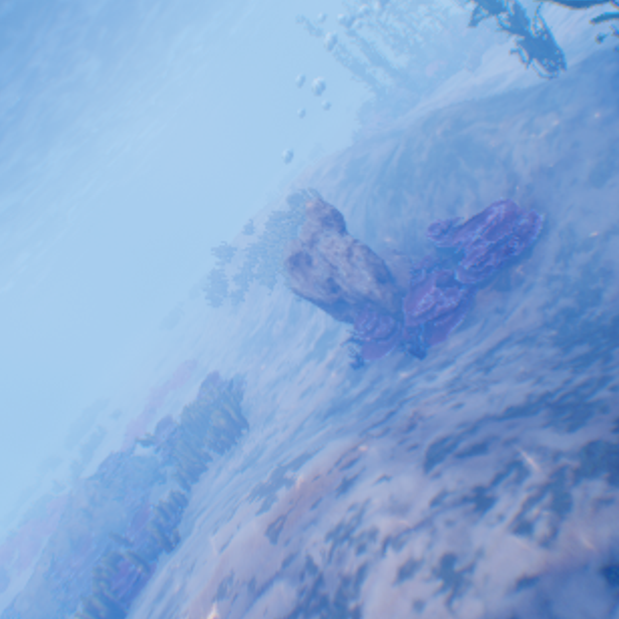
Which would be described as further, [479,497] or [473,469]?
[473,469]

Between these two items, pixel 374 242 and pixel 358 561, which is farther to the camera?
pixel 374 242

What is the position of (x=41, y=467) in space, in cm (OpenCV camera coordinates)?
(-1885, 1071, 4505)

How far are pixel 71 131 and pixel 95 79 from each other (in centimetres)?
500

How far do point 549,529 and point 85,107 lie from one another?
113 ft

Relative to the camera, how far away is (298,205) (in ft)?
72.3

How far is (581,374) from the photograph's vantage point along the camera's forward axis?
21.8 feet

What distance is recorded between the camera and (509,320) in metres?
9.82

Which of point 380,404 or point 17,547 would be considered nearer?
point 380,404

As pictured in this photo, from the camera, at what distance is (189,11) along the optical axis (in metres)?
37.2

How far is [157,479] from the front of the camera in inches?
746

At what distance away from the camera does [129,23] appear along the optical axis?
94.3 ft

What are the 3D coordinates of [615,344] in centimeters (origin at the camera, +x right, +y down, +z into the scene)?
(312, 30, 705)

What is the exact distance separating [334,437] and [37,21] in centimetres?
1851

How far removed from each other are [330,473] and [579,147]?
6425mm

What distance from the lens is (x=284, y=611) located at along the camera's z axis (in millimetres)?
6203

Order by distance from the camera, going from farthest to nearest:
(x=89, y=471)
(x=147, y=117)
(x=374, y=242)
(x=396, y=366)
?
(x=147, y=117), (x=89, y=471), (x=374, y=242), (x=396, y=366)

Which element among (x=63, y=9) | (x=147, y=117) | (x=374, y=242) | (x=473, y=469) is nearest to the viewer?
(x=473, y=469)

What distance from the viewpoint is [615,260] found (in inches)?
337

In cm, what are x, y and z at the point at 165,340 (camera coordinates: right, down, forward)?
(-938, 178, 4124)

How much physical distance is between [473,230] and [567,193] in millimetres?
1460

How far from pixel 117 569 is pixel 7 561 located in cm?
1438

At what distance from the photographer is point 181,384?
26973mm
